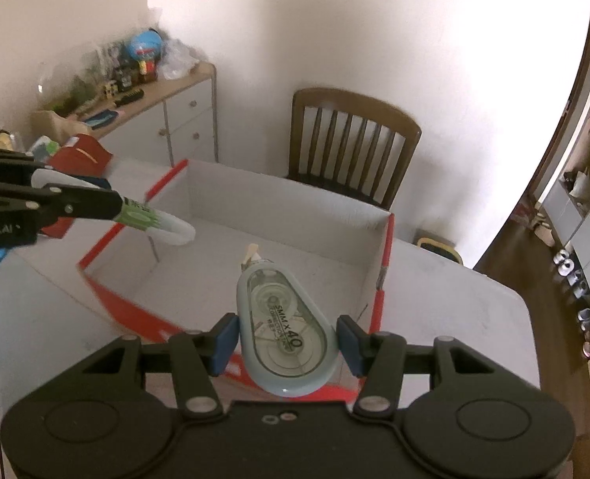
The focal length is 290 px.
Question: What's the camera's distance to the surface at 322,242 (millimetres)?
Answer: 386 mm

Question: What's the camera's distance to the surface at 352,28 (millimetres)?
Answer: 746 mm

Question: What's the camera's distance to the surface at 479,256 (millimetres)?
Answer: 1159 mm

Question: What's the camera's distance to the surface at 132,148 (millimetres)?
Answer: 721 mm

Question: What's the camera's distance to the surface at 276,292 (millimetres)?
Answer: 152 mm

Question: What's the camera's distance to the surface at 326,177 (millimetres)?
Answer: 1131 mm

